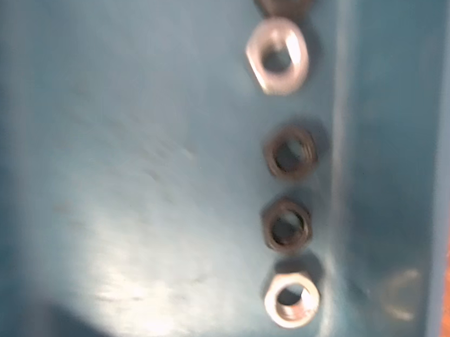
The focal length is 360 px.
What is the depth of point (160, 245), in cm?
17.2
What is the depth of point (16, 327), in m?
0.158
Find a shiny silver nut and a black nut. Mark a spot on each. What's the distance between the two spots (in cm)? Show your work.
Shiny silver nut: at (276, 47), depth ≈ 16.3 cm
Black nut: at (287, 218), depth ≈ 17.1 cm
Difference across the image ≈ 7.2 cm
Depth difference = 17.1 − 16.3 = 0.8 cm
Straight-line distance = √(difference across the image² + depth difference²) = √(7.2² + 0.8²) = 7.2 cm
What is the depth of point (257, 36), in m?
0.156
